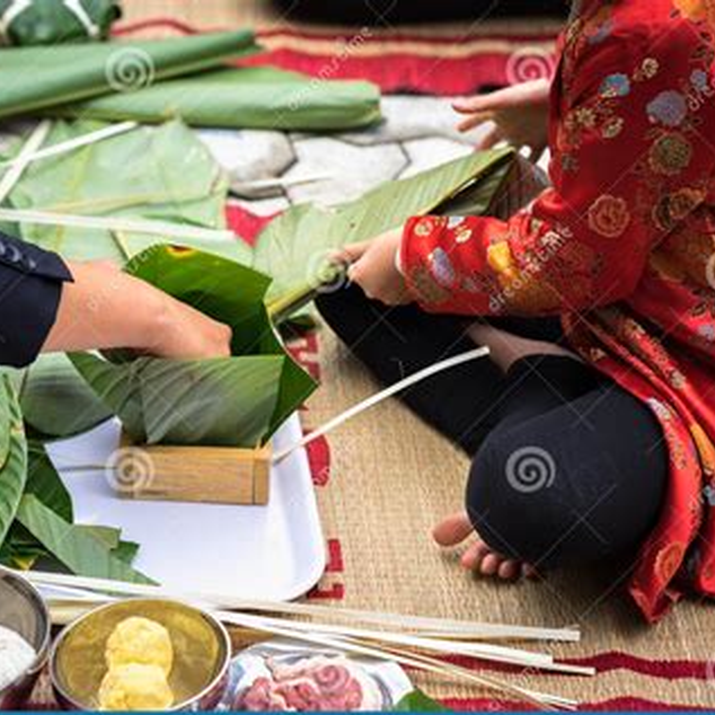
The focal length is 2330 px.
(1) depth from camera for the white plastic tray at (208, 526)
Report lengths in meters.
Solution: About 2.068 m
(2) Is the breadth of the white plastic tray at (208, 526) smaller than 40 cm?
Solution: Yes
